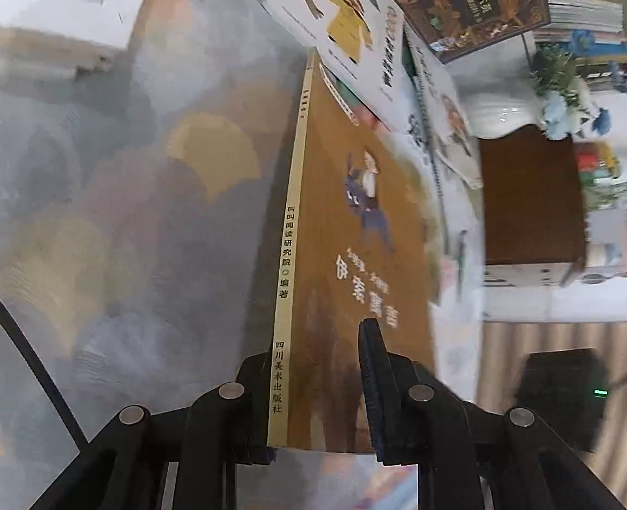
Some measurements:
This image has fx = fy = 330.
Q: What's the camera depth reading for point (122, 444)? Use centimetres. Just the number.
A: 5.5
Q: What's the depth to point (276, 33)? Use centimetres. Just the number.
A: 18.6
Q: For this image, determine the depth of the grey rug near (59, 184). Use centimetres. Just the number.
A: 9.8
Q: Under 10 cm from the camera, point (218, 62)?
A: No.
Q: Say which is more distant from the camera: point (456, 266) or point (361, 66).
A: point (456, 266)
